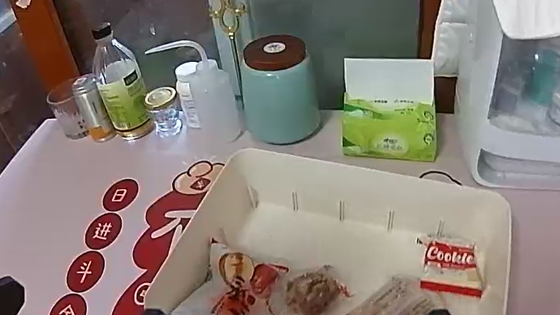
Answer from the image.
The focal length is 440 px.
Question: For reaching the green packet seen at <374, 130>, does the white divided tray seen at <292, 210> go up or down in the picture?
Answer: up

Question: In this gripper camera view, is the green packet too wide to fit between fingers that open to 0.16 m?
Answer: no

